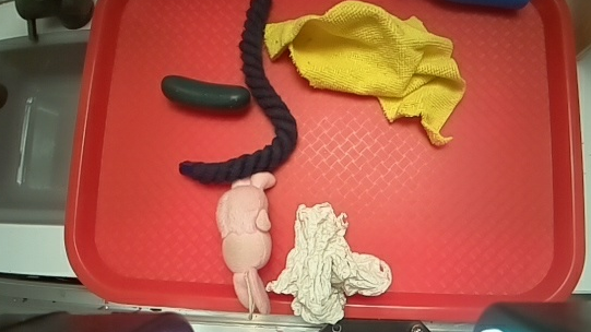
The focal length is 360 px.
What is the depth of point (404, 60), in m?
0.267
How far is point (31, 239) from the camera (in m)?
0.297
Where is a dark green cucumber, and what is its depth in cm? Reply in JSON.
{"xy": [205, 94], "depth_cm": 28.0}
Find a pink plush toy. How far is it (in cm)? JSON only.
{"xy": [245, 229], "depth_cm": 25.6}
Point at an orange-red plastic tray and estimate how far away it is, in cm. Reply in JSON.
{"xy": [505, 236], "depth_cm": 28.5}
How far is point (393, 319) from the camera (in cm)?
27.1
